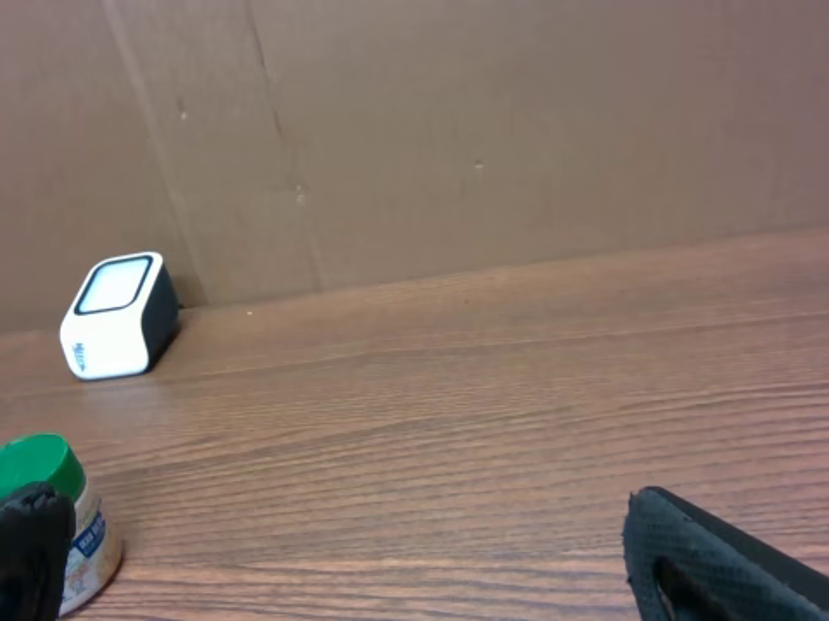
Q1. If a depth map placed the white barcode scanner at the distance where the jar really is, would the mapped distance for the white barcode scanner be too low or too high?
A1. too low

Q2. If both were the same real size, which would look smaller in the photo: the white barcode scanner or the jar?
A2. the white barcode scanner

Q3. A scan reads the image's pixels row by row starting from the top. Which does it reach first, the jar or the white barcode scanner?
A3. the white barcode scanner

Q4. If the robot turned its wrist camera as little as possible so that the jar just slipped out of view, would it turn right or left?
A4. right

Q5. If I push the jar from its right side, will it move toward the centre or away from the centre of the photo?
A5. away from the centre

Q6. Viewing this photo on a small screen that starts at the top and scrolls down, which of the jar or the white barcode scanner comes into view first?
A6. the white barcode scanner

